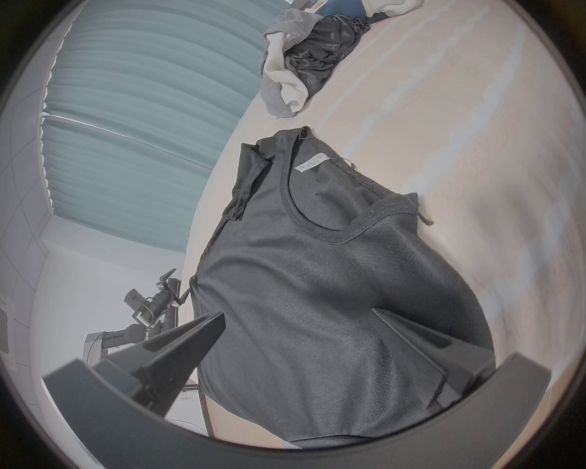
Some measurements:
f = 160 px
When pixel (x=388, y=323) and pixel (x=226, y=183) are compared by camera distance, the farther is pixel (x=226, y=183).
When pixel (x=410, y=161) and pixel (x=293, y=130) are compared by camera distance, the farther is pixel (x=293, y=130).
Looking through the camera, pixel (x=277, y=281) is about 151 mm away.
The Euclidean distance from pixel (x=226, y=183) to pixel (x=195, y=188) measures 1417 mm.
